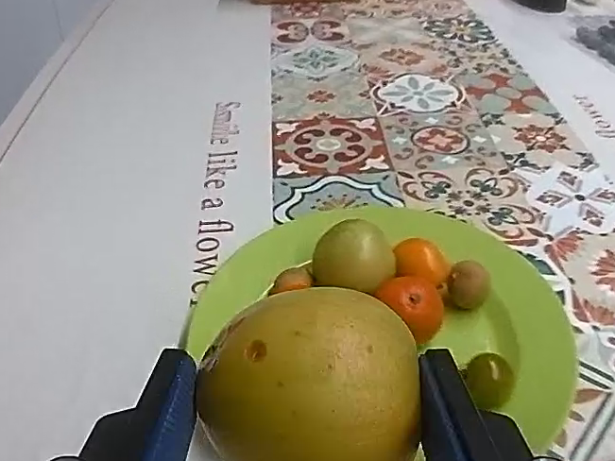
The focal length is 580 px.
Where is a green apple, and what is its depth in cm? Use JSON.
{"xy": [354, 252], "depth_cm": 33.2}
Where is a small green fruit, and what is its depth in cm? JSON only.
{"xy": [491, 377], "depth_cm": 28.4}
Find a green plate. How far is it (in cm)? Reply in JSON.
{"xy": [538, 358], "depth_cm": 30.4}
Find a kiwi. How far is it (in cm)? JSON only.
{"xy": [469, 282], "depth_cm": 33.6}
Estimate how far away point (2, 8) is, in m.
1.391
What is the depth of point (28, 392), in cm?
31.1
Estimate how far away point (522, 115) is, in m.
0.549
